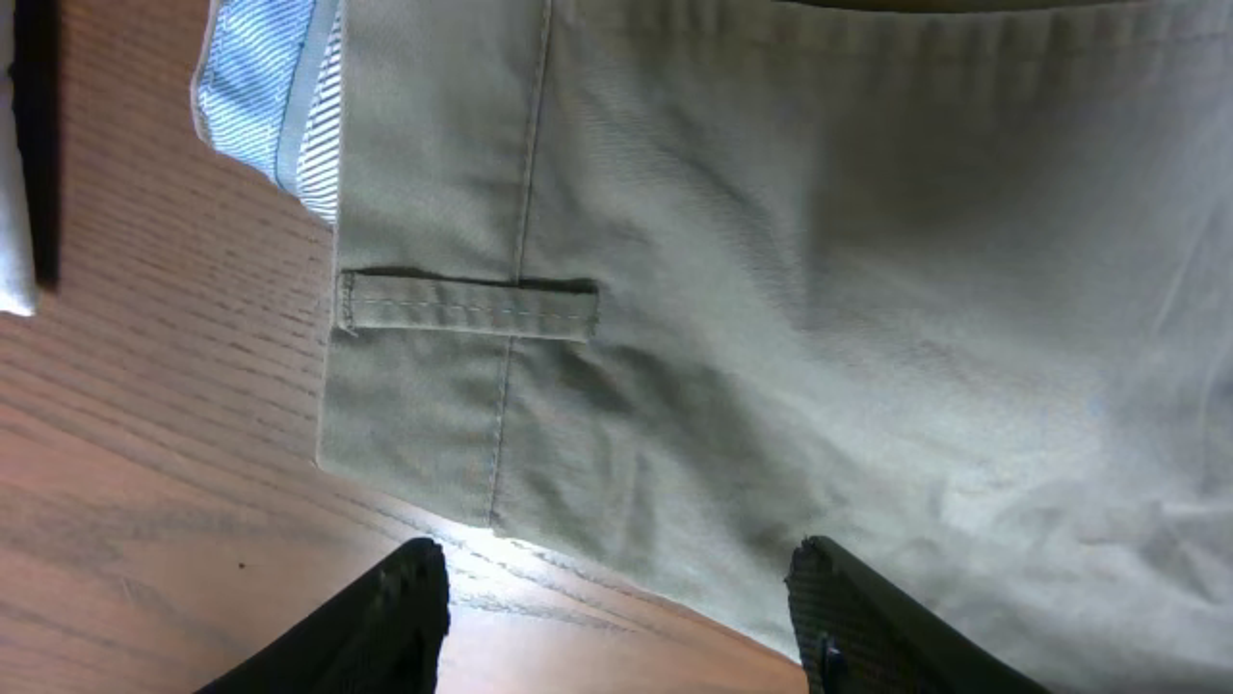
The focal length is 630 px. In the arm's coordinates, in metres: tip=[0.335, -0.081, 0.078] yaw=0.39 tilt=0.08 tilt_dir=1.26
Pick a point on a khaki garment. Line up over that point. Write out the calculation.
Khaki garment: at (785, 257)
Where the gripper would land: (601, 350)
Offset right in the image: about 0.047 m
Offset up in the image: about 0.027 m
Image right, in the arm's axes = (cos(yaw), sin(yaw)) = (cos(0.39), sin(0.39)) = (0.925, 0.380)
Image up, in the arm's axes = (-sin(yaw), cos(yaw)) = (-0.380, 0.925)
Move = offset right * image right + offset up * image up = 0.047 * (0.925, 0.380) + 0.027 * (-0.380, 0.925) = (0.033, 0.043) m
Target = tip + move = (0.335, -0.081) + (0.033, 0.043) = (0.368, -0.038) m
Length of the move = sqrt(0.033^2 + 0.043^2) = 0.054 m
Lined up already (within 0.02 m)? 0.054 >= 0.02, so no
